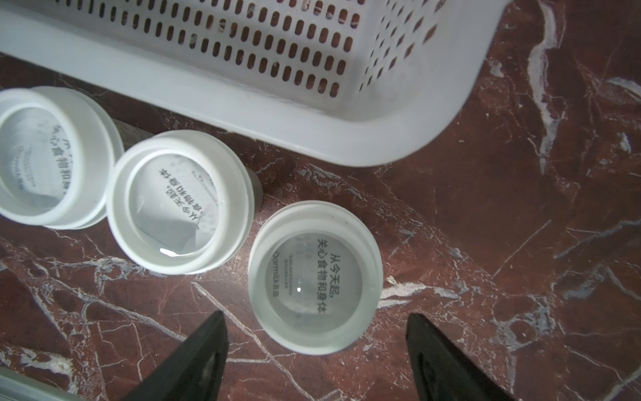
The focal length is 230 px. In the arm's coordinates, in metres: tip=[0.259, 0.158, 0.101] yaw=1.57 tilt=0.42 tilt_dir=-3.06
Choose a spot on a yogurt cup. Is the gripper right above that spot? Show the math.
Yogurt cup: pixel (314, 256)
Going straight down, the gripper lands at: (318, 295)
Offset right in the image: about -0.002 m
Offset up in the image: about 0.020 m
Image right, in the arm's axes = (cos(yaw), sin(yaw)) = (cos(1.57), sin(1.57)) = (0.001, 1.000)
Image up, in the arm's axes = (-sin(yaw), cos(yaw)) = (-1.000, 0.001)
Move = offset right * image right + offset up * image up = -0.002 * (0.001, 1.000) + 0.020 * (-1.000, 0.001) = (-0.020, -0.002) m
New position = tip + move = (0.259, 0.158) + (-0.020, -0.002) = (0.239, 0.156) m
Length of the move = sqrt((-0.020)^2 + (-0.002)^2) = 0.02010 m
Lined up (within 0.02 m)? 0.02010 >= 0.02, so no
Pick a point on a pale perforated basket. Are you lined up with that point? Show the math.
Pale perforated basket: pixel (344, 81)
Going straight down, the gripper lands at: (318, 295)
Offset right in the image: about 0.017 m
Offset up in the image: about 0.128 m
Image right, in the arm's axes = (cos(yaw), sin(yaw)) = (cos(1.57), sin(1.57)) = (0.001, 1.000)
Image up, in the arm's axes = (-sin(yaw), cos(yaw)) = (-1.000, 0.001)
Move = offset right * image right + offset up * image up = 0.017 * (0.001, 1.000) + 0.128 * (-1.000, 0.001) = (-0.128, 0.017) m
New position = tip + move = (0.259, 0.158) + (-0.128, 0.017) = (0.131, 0.175) m
Length of the move = sqrt((-0.128)^2 + 0.017^2) = 0.129 m
Lined up (within 0.02 m)? 0.129 >= 0.02, so no
